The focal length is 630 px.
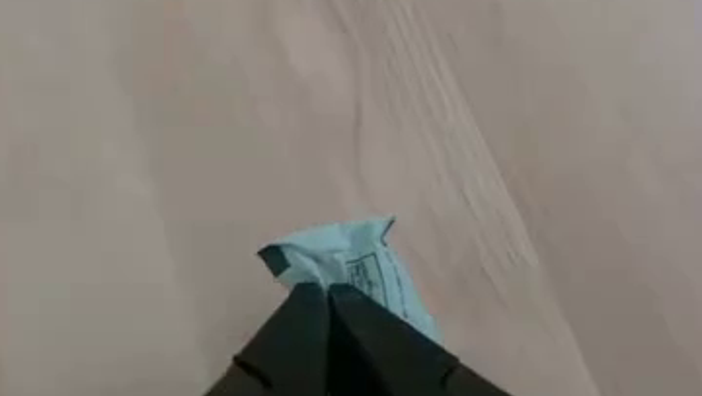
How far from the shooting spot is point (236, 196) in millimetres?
161

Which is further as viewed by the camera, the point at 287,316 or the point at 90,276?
the point at 90,276

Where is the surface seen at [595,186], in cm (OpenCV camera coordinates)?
(6.9, -0.3, 19.4)

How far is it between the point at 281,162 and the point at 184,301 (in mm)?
45

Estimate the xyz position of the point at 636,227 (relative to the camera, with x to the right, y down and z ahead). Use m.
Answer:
(0.080, 0.008, 0.194)

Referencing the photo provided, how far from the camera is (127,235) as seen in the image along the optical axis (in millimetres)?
150

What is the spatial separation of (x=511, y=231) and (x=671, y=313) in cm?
5.0

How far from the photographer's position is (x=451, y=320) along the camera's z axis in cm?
16.8

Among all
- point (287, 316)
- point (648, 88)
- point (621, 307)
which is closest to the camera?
point (287, 316)

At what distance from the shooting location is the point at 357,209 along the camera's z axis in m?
0.170

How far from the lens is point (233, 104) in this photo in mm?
170

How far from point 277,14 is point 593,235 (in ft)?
0.358

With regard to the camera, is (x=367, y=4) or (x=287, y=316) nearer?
(x=287, y=316)

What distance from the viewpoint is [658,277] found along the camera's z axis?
19.0 cm

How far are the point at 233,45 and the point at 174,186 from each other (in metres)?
0.045

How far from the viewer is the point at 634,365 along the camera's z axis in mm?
179

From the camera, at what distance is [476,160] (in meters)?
0.186
